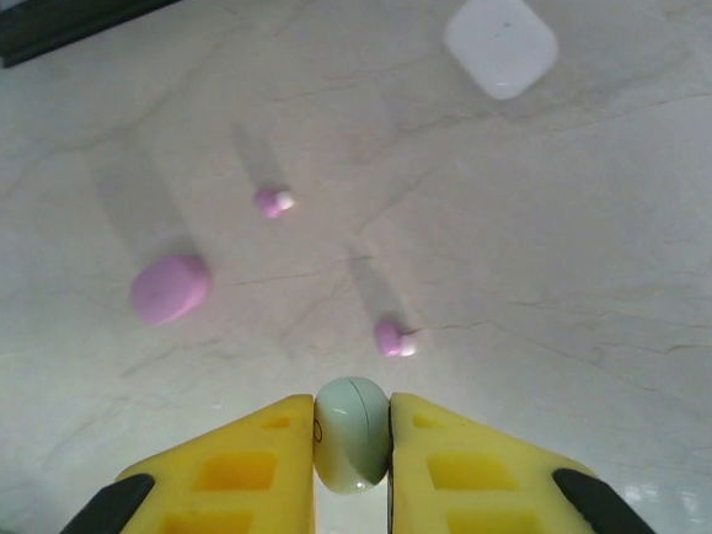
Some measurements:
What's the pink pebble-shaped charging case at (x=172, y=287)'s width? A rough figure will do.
About 4 centimetres
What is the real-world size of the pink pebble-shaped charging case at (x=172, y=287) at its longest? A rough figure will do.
About 6 centimetres
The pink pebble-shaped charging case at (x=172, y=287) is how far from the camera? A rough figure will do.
About 34 centimetres
